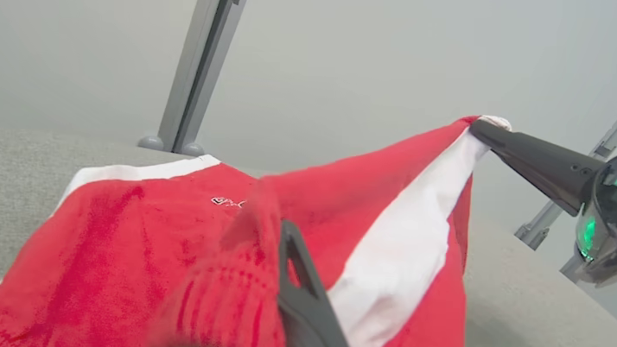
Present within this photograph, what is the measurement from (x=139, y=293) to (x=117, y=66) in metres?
0.46

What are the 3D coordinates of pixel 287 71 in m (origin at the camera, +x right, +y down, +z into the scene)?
(-0.034, -0.160, 0.680)

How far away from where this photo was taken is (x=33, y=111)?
0.56m

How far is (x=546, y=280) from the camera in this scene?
524 mm

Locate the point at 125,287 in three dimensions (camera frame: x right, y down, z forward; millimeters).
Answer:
(-89, 56, 197)

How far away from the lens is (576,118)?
103.1cm

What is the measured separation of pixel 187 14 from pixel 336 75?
0.26 metres

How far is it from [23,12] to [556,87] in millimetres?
985

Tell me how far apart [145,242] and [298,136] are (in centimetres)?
54.1

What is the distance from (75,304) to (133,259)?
0.04 m

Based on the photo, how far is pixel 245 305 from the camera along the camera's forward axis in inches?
2.82

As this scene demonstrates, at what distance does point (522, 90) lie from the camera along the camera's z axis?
2.974 ft

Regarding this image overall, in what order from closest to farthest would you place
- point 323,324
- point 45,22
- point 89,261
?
point 323,324 → point 89,261 → point 45,22

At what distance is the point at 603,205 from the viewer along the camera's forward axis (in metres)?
0.24

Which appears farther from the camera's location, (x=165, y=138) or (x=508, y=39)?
(x=508, y=39)

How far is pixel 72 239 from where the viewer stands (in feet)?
0.63

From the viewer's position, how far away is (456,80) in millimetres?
824

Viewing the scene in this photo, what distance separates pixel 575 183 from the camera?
9.94 inches

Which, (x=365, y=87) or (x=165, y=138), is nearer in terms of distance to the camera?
(x=165, y=138)

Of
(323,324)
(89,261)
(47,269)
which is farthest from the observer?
(89,261)

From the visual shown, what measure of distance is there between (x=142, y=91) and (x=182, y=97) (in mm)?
60

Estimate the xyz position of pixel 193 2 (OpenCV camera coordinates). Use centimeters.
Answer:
(-15.4, -22.8, 57.1)

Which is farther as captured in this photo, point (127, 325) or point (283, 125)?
point (283, 125)
